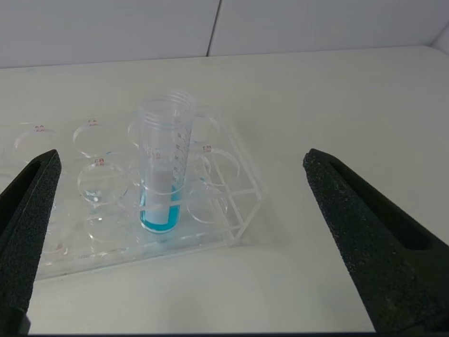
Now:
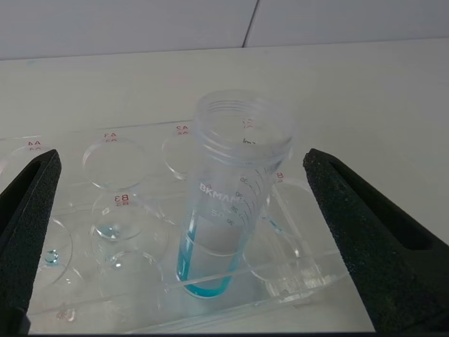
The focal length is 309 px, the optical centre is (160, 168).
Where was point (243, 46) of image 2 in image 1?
[207, 55]
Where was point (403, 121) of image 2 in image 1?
[330, 116]
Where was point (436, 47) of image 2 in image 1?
[367, 56]
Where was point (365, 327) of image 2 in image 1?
[277, 261]
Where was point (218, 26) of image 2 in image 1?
[183, 39]
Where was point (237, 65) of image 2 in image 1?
[199, 71]
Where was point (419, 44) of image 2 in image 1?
[354, 53]
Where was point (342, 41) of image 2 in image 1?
[289, 51]
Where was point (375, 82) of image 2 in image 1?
[312, 85]
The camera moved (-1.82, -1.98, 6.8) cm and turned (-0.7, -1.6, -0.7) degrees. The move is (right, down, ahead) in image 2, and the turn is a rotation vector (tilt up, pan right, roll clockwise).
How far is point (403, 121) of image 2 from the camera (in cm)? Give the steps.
Match in image 1: (330, 116)
Lens distortion: small
With the camera's turn undone = (330, 116) rotated by (0.7, 1.6, 0.7) degrees = (342, 113)
Parallax in x = 342 - 403 = -61 px
Pixels from centre = 342 - 160 = 182 px
Depth = (focal length · move right - pixels from centre · move ahead) / parallax = (309 · (-1.82) - 182 · 6.8) / (-61) = (-562.38 - 1237.6) / (-61) = -1799.98 / (-61) = 29.5 cm
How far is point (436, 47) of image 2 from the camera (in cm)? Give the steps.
Match in image 1: (367, 56)
Lens distortion: small
With the camera's turn undone = (367, 56) rotated by (0.7, 1.6, 0.7) degrees = (382, 52)
Parallax in x = 382 - 436 = -54 px
Pixels from centre = 382 - 160 = 222 px
Depth = (focal length · move right - pixels from centre · move ahead) / parallax = (309 · (-1.82) - 222 · 6.8) / (-54) = (-562.38 - 1509.6) / (-54) = -2071.98 / (-54) = 38.4 cm
